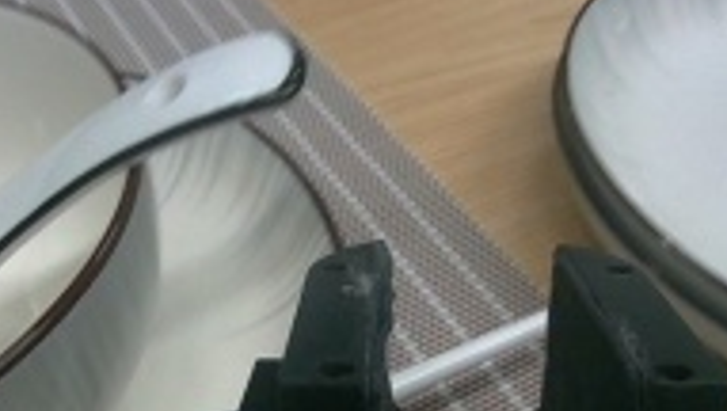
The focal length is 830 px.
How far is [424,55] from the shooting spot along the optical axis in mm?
286

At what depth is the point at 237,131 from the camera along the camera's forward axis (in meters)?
0.207

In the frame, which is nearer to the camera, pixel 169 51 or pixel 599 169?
pixel 599 169

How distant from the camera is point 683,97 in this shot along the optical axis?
9.58 inches

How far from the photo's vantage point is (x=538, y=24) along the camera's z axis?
0.301m

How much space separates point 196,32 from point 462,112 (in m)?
0.099

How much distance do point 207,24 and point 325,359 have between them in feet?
0.783

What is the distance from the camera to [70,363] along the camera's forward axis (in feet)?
0.379

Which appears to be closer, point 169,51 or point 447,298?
point 447,298

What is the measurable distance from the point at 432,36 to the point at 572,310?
0.212 metres

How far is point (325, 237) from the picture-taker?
7.03 inches

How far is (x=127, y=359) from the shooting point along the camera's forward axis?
13.3cm

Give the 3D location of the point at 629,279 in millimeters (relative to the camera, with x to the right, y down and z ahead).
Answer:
(31, 9, 95)

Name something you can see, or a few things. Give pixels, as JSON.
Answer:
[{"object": "thin white stick", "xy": [466, 355]}]

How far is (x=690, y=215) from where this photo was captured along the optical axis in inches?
8.18

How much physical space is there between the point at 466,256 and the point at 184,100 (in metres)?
0.110

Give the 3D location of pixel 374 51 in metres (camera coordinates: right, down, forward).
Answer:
(0.004, -0.052, 0.288)

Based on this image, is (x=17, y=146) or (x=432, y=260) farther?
(x=432, y=260)
